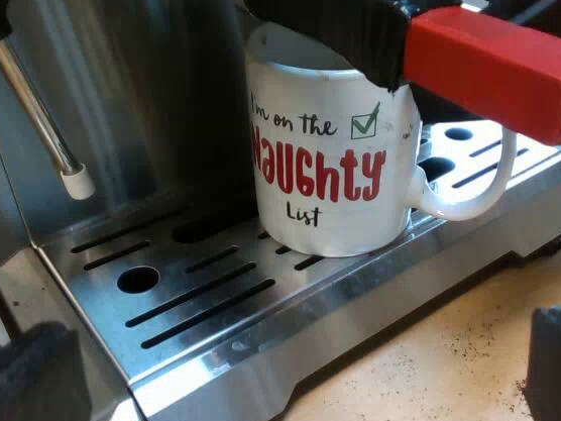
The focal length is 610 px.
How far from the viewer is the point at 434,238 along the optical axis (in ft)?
0.998

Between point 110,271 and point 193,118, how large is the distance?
0.308ft

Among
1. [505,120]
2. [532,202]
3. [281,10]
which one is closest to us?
[505,120]

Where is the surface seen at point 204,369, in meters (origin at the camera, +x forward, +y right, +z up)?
(0.240, -0.030, -0.062)

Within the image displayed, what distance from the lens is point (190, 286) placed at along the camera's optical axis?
0.275 meters

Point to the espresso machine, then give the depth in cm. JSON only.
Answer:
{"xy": [142, 68], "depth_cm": 30.1}

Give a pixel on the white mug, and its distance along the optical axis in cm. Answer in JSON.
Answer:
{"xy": [333, 160], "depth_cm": 25.7}

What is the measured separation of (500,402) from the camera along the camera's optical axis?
284 mm

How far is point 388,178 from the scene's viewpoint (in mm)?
269

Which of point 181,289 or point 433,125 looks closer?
point 181,289

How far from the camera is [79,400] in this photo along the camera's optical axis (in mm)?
118

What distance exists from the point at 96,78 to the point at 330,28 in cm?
15.4

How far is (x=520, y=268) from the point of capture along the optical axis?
0.360m

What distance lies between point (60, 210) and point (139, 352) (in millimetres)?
100

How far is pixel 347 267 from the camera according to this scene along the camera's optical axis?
28.3 centimetres

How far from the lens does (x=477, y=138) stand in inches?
14.77

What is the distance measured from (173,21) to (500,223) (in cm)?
19.7

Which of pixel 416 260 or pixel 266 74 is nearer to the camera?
pixel 266 74

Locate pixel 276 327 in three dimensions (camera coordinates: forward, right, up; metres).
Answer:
(0.257, -0.001, -0.049)
